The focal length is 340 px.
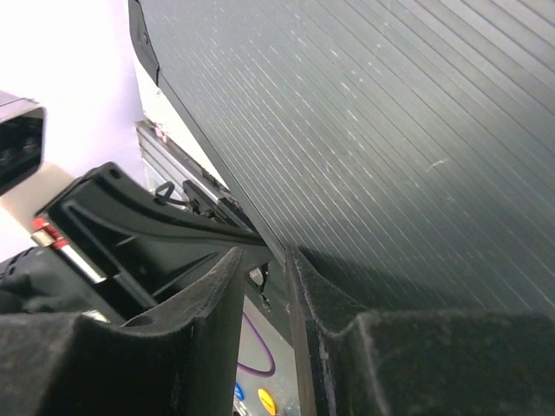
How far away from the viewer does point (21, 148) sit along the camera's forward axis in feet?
0.588

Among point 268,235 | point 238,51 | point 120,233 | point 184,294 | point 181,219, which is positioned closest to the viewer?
point 184,294

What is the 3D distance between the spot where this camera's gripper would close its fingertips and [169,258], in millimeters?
88

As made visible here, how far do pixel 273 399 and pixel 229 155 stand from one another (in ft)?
1.787

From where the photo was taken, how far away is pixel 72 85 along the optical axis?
51.9 centimetres

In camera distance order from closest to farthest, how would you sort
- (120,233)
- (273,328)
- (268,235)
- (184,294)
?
(184,294) → (268,235) → (120,233) → (273,328)

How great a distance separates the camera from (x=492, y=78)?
6.5 cm

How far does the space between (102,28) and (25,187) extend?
1.415 feet

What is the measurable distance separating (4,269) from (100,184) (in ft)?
0.266

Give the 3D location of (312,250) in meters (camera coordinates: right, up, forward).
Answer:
(0.012, -0.015, 0.127)

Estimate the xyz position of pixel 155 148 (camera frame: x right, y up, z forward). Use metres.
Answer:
(-0.206, 0.102, 0.561)

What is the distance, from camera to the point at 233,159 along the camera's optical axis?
0.149 meters

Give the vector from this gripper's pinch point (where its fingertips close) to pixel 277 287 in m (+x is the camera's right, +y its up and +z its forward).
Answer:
(0.003, -0.067, 0.234)

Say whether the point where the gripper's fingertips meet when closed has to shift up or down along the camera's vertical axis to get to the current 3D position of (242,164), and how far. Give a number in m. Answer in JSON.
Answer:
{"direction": "up", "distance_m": 0.039}

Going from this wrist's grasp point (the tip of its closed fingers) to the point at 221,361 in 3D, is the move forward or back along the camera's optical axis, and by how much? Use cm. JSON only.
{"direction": "back", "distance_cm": 5.6}

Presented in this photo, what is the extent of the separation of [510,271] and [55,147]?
2.123 ft

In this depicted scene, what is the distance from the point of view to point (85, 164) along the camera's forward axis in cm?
59.6

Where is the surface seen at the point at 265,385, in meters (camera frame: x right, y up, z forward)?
(-0.025, -0.299, 0.577)

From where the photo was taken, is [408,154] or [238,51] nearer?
[408,154]

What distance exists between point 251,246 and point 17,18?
1.588 feet

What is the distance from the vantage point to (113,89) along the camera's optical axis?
55.8 cm

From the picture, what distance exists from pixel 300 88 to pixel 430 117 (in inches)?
1.73

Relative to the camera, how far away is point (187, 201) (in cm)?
50.7

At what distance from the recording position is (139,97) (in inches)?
23.01

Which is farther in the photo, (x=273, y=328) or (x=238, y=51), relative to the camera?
(x=273, y=328)

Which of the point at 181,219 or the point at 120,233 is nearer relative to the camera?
the point at 120,233

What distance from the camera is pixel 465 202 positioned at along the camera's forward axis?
77 millimetres
